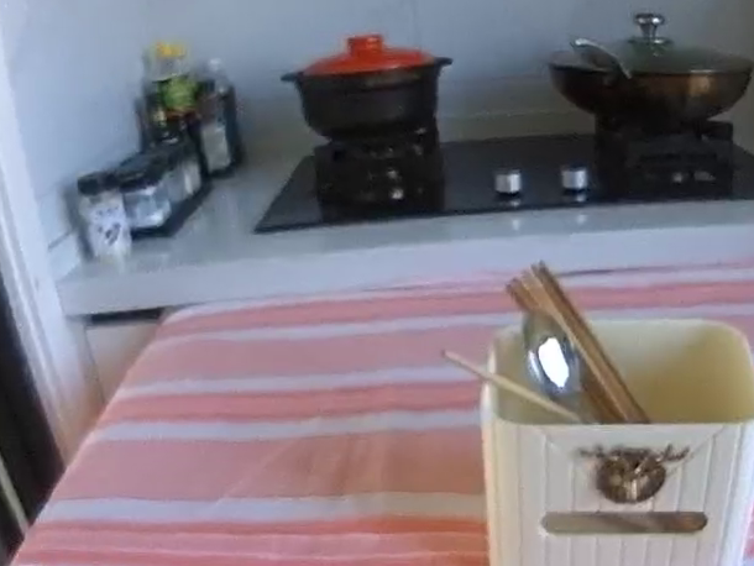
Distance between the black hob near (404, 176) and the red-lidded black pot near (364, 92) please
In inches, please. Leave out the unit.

5.3

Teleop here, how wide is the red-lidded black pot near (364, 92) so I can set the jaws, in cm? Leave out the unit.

20.0

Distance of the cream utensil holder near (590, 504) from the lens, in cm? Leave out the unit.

40.6

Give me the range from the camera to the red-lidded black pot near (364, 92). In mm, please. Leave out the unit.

1013

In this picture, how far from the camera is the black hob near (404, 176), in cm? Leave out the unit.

107.0

